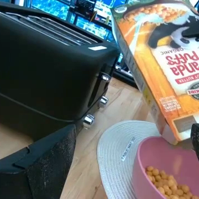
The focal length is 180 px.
Query: fingertips to the bowl @ 171,171, forward component along the approach axis only, in mm? Answer in a sentence.
Result: Counting only the direction the gripper points, the bowl @ 171,171 is ahead of the jaw tips by 164 mm.
Query: How far should you strafe to line up with the bowl @ 171,171, in mm? Answer in a sentence.
Result: The horizontal offset in the image from the tool tip to the bowl @ 171,171 is 87 mm right.
Query: Which way, up or down in its own camera frame, should the end effector shift to point directly at the bowl @ 171,171? Answer in a sentence.
Result: To line up on the bowl @ 171,171, the camera view shows the gripper should go down.
